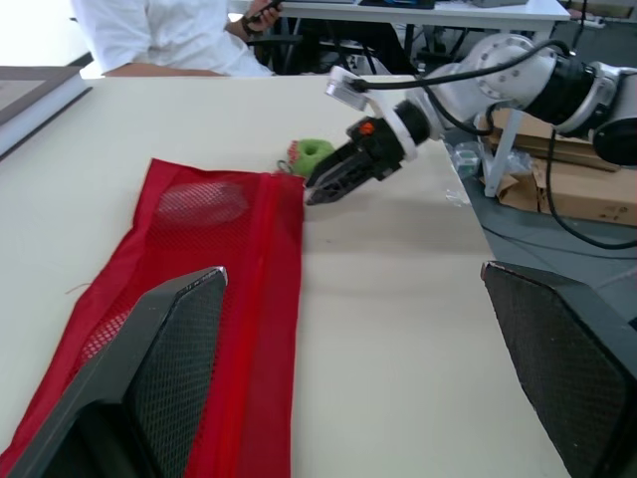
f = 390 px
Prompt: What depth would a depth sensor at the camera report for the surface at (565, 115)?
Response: 34.7cm.

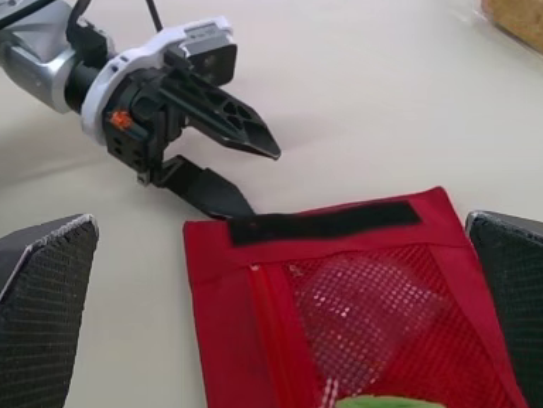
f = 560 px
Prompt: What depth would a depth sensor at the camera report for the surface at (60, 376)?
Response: 7.9cm.

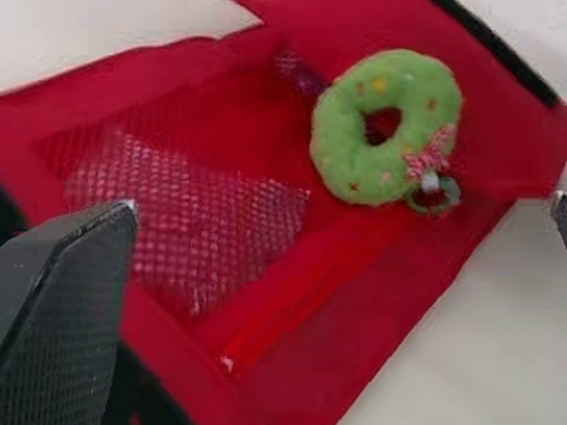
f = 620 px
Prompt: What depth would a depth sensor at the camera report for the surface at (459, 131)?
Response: 29.2cm.

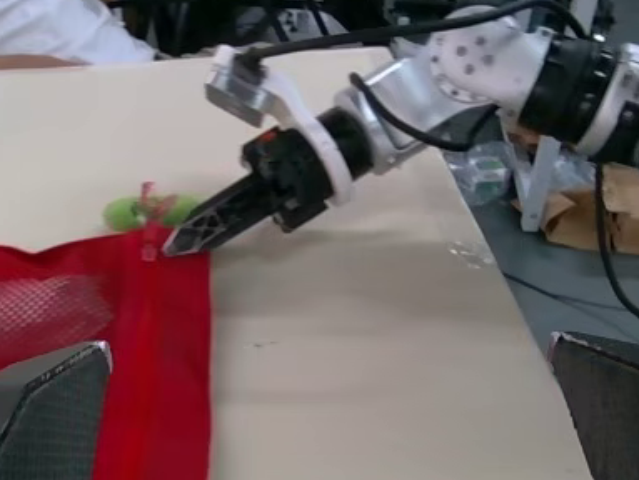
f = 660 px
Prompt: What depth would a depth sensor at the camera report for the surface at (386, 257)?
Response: 42.9cm.

